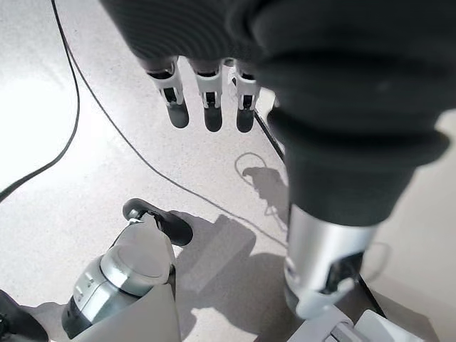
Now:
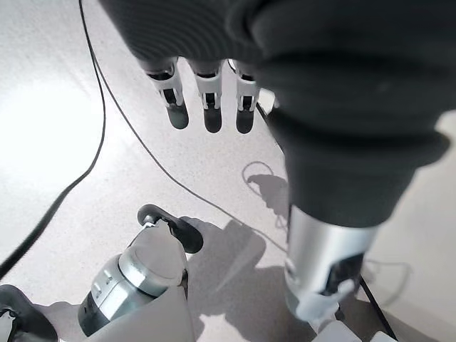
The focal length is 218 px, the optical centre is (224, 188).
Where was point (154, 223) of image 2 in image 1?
[140, 217]
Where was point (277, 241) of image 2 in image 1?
[267, 229]
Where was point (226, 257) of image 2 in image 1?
[216, 248]
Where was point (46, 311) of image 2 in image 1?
[34, 312]
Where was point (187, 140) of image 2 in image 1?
[170, 130]
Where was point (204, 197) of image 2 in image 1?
[191, 188]
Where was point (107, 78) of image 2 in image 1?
[83, 69]
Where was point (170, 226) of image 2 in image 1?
[157, 220]
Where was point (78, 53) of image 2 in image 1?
[50, 42]
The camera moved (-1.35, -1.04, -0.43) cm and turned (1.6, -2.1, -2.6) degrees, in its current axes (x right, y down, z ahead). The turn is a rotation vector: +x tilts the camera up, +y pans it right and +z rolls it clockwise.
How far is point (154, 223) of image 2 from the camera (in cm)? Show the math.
In image 1: (140, 217)
Lens distortion: small
With the camera's turn undone = (140, 217) rotated by (-1.6, 2.1, 2.6) degrees = (147, 219)
Shift in x = 147 - 154 = -7 px, too small to triangulate
Depth by eye ≈ 56.5 cm
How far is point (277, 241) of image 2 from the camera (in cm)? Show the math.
In image 1: (267, 229)
Lens distortion: small
With the camera's turn undone = (267, 229) rotated by (-1.6, 2.1, 2.6) degrees = (274, 238)
Shift in x = 274 - 277 = -3 px, too small to triangulate
Depth by eye ≈ 64.3 cm
